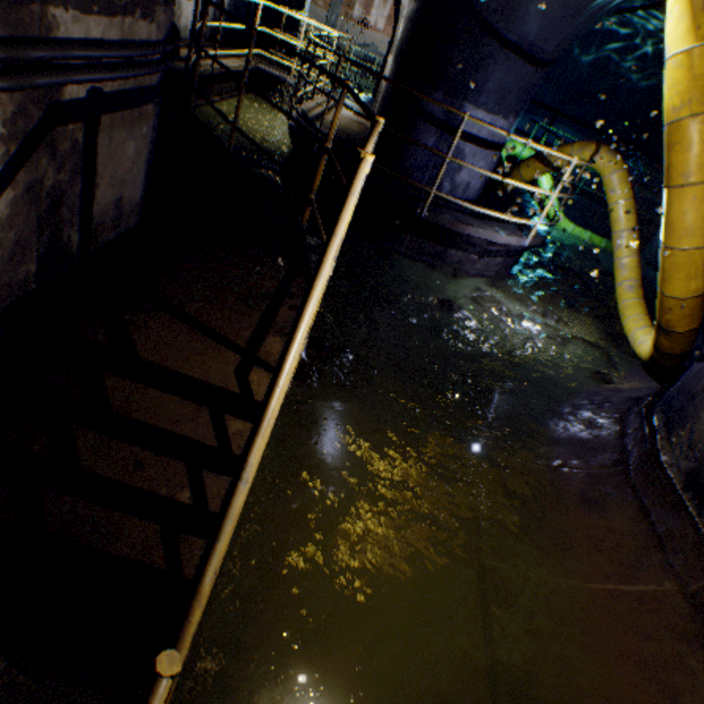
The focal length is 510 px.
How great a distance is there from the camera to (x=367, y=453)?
13.5 feet

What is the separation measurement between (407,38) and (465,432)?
20.9ft

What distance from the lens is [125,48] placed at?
2656 mm

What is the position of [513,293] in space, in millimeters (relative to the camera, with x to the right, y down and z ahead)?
(2487, -864, 7912)

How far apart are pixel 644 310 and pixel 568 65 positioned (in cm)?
945

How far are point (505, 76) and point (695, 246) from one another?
4407mm

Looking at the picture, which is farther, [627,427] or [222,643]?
[627,427]

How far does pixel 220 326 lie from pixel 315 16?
111 ft

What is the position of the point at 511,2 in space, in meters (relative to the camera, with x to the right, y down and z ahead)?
(2.07, -4.48, 6.95)

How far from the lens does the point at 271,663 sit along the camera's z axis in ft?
8.17

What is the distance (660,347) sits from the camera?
558 centimetres

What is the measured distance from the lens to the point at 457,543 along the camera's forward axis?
11.9ft

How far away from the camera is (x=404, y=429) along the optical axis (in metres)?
4.54

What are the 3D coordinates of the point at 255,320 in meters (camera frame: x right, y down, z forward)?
(-0.62, -0.19, 3.25)

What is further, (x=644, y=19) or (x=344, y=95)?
(x=644, y=19)

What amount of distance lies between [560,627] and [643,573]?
83 centimetres

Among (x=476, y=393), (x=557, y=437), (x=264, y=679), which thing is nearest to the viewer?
(x=264, y=679)

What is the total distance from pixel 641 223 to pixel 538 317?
32.2ft

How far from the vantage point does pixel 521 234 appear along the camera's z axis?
8078mm

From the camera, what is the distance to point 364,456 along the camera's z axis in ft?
13.3

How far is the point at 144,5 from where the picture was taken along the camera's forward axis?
285cm

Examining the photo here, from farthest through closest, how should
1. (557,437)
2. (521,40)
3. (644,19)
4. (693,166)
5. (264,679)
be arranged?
(644,19) > (521,40) > (557,437) > (693,166) > (264,679)

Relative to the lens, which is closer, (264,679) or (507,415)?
(264,679)
